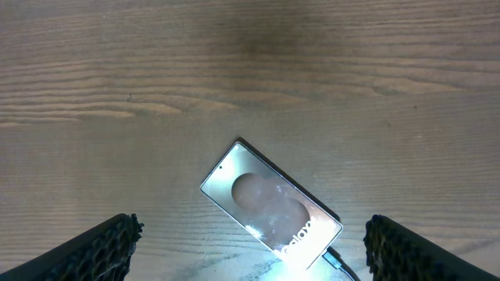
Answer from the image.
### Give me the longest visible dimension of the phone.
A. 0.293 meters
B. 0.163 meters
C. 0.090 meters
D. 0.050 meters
B.

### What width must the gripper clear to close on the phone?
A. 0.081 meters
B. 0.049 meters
A.

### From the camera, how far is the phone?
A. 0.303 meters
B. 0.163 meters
A.

